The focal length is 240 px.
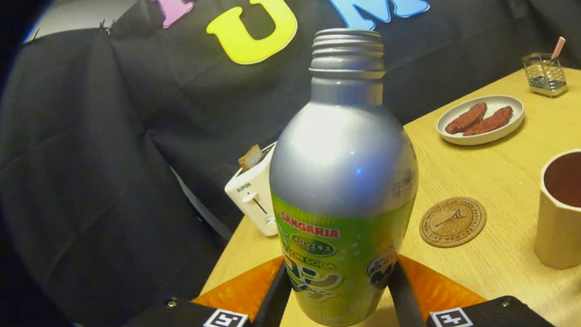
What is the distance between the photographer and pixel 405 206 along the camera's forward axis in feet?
0.270

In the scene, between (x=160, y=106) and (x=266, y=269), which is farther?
(x=160, y=106)

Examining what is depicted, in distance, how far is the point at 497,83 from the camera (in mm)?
505

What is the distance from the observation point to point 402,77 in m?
0.640

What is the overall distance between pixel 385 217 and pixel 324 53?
0.072 metres

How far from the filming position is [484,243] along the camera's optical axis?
0.582 ft

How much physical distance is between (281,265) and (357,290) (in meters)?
0.051

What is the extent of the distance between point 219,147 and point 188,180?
0.229 m

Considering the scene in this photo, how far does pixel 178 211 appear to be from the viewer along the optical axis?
2.734 ft

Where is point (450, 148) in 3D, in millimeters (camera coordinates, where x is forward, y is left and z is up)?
(387, -309, 34)

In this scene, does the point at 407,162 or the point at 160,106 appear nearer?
the point at 407,162

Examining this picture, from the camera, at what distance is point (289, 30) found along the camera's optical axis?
66.7cm

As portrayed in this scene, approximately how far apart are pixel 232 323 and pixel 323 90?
0.349ft

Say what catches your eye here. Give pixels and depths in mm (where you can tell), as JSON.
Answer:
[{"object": "coaster", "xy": [452, 222], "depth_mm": 237}, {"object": "open bottle", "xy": [341, 185], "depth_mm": 75}, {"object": "table", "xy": [523, 185], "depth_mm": 198}, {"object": "cup", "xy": [577, 208]}]

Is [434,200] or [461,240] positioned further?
[434,200]

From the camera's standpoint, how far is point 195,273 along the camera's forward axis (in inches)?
30.34

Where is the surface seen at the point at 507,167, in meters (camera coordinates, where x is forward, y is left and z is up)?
(0.244, -0.317, -0.007)

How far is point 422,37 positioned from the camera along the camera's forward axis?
0.575 metres
